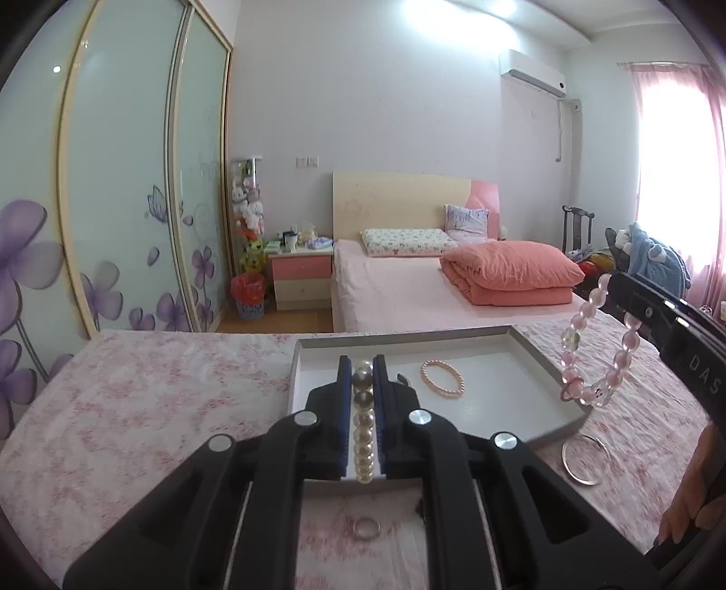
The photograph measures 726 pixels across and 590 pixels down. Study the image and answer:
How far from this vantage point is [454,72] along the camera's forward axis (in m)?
1.766

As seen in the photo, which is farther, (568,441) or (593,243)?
(593,243)

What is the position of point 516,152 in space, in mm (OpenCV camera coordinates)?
(1482, -1378, 2123)

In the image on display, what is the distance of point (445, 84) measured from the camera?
5.959 feet

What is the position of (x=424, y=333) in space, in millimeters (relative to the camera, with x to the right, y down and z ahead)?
(86, 52, 379)

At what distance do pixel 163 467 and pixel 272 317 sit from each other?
184.5 centimetres

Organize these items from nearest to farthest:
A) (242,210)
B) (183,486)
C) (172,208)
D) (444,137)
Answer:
(183,486), (172,208), (242,210), (444,137)

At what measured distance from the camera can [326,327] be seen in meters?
1.864

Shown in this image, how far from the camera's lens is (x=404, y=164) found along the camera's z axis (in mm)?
2086

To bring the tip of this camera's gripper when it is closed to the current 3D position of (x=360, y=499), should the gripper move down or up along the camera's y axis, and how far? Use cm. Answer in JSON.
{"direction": "down", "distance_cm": 13.5}

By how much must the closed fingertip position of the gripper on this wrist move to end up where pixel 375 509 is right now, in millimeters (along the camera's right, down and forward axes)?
(11, 140, 48)

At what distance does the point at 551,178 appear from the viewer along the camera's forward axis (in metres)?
2.253

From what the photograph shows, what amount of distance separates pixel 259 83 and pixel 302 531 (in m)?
2.531

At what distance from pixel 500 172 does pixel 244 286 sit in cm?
240.9

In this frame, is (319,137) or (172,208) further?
(319,137)

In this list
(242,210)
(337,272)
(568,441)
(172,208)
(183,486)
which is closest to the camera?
(183,486)

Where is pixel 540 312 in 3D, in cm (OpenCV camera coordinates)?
(87.5, 7.7, 116.4)

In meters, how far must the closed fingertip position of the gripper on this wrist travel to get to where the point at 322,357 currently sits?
0.238

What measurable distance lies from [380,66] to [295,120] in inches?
33.79

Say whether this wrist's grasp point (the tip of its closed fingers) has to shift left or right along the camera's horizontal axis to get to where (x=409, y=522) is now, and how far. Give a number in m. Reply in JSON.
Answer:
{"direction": "right", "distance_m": 0.038}

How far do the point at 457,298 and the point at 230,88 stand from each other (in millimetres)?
2316

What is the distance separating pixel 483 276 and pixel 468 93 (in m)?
1.902

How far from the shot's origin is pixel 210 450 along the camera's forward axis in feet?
0.198

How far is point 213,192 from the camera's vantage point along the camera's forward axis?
1.733 metres

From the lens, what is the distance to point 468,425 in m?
0.261

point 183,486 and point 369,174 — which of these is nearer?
point 183,486

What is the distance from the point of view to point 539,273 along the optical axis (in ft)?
3.760
